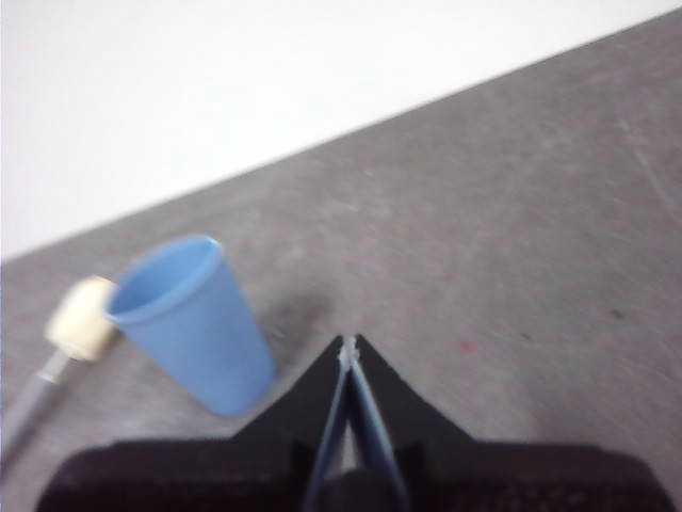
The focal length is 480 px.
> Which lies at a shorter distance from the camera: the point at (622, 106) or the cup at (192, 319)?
the cup at (192, 319)
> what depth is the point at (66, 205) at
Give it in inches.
~34.6 in
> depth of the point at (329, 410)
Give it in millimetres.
~90 mm
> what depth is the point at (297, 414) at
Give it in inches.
~3.4 in
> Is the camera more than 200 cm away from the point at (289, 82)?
no
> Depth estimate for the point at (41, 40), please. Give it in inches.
~27.8 in
